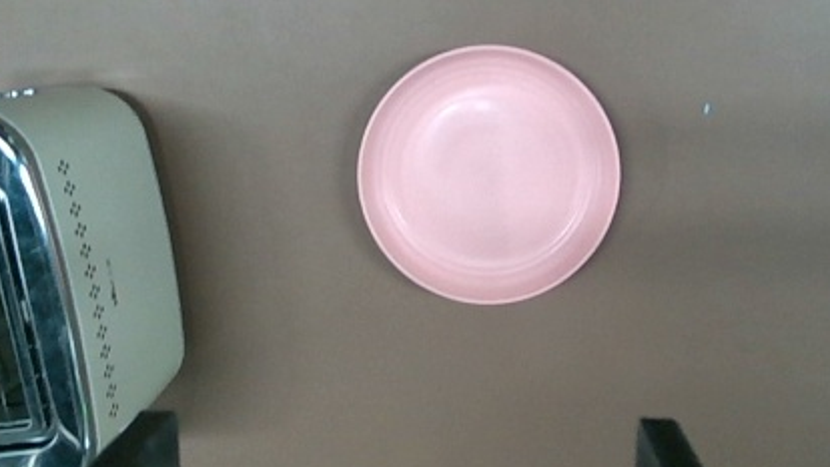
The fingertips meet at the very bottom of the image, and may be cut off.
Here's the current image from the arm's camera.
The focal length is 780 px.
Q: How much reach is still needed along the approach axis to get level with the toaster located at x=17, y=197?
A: It's 11.0in.
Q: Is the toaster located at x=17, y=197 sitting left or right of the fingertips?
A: Confirmed: left.
